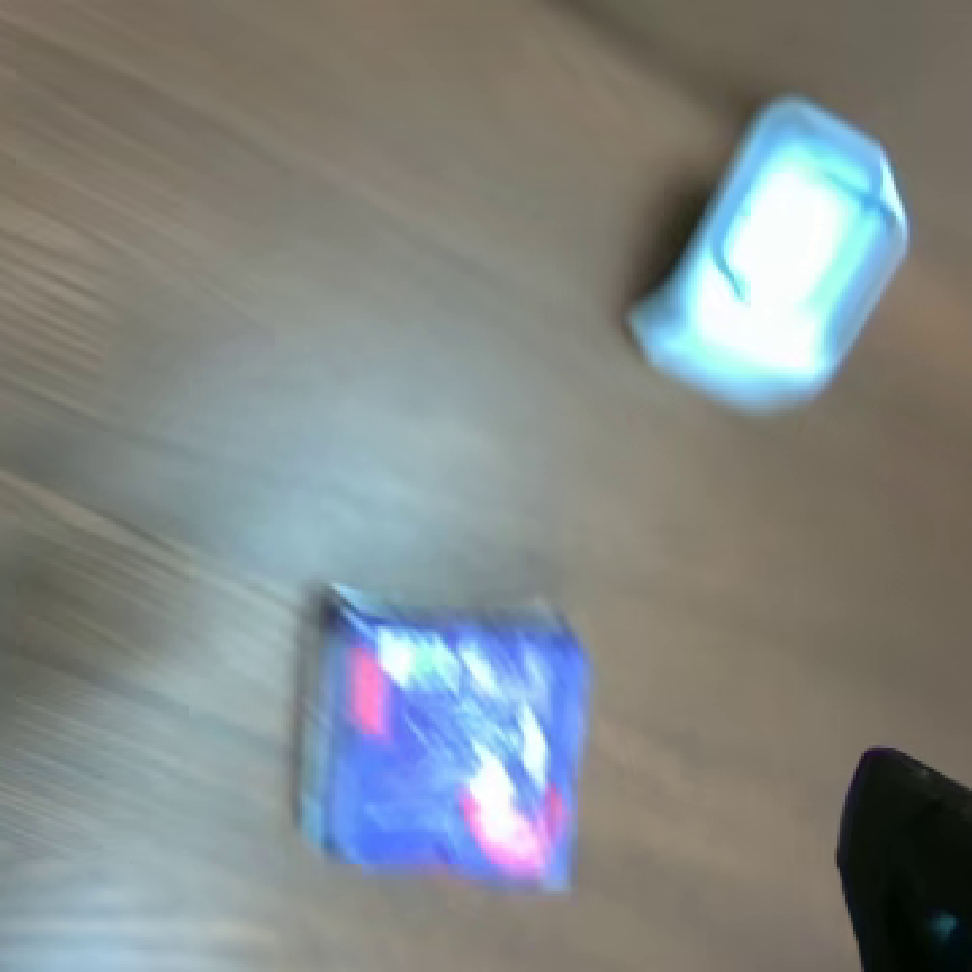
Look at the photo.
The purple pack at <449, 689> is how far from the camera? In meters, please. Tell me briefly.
The purple pack at <449, 689> lies at roughly 0.418 meters from the camera.
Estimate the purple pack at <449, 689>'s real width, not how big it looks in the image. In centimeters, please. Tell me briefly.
Edge to edge, the purple pack at <449, 689> spans 14.0 centimeters.
